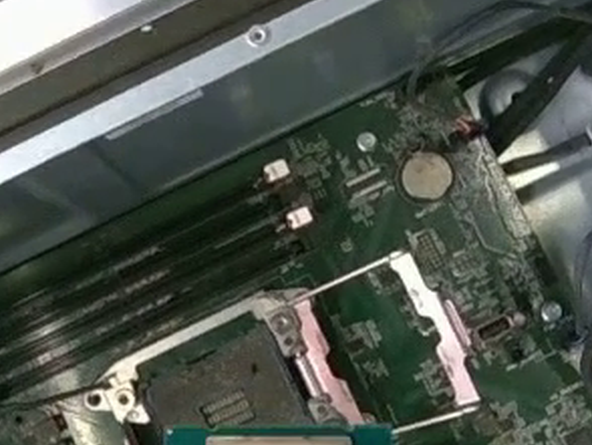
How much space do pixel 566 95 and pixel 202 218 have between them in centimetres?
16.6

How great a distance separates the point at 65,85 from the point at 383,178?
176 millimetres

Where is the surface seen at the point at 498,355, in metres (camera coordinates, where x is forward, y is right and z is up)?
(0.326, 0.081, -0.053)

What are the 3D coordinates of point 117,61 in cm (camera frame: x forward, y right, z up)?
(18.0, -4.1, 3.7)

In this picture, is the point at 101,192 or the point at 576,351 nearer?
the point at 101,192

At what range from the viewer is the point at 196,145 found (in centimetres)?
28.5

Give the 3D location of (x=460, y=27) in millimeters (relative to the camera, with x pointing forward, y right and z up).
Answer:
(295, 59, 70)

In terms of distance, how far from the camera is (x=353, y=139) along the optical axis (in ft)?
1.090

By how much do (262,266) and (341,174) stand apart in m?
0.050

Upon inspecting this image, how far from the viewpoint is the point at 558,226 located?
1.132ft

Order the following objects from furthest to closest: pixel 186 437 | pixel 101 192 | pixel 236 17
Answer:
1. pixel 101 192
2. pixel 236 17
3. pixel 186 437

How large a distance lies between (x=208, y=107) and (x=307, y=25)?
66mm

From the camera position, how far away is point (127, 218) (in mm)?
323

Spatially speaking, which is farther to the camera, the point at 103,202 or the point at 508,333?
the point at 508,333

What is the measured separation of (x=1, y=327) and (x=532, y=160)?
23.2 cm

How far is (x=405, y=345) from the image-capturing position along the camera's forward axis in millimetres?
325

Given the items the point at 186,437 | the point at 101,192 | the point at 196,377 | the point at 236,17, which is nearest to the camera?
the point at 186,437

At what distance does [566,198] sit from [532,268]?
0.039 metres

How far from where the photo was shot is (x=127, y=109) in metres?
0.180

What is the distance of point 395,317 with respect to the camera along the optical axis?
0.325 metres

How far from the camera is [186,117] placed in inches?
9.53

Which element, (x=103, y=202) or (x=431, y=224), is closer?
(x=103, y=202)

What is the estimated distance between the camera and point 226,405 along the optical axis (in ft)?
1.038
